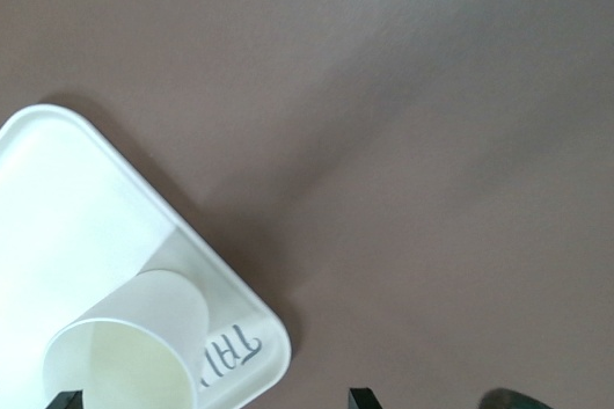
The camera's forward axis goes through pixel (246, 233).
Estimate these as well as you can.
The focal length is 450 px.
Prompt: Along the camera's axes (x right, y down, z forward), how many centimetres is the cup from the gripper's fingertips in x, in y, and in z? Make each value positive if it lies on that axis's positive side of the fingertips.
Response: (-3.9, -1.9, 3.9)

